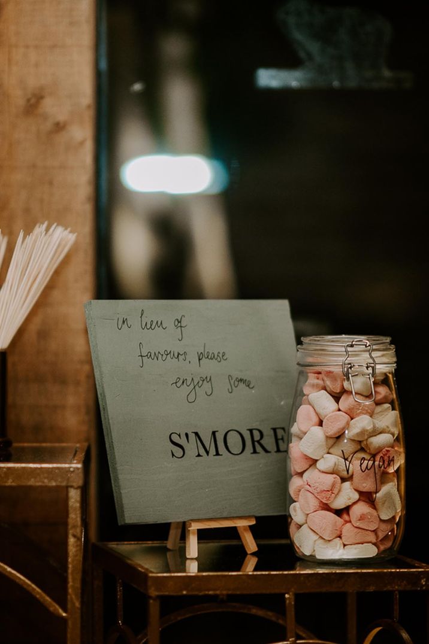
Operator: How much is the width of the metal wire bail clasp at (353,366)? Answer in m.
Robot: 0.03 m
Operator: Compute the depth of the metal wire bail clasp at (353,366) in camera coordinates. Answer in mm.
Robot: 1074 mm, roughly.
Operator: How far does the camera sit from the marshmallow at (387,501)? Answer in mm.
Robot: It's 1063 mm away.
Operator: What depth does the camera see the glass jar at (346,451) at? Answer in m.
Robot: Approximately 1.06 m.
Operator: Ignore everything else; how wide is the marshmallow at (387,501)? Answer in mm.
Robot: 25 mm or so.
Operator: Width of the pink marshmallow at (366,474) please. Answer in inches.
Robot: I'd estimate 1 in.
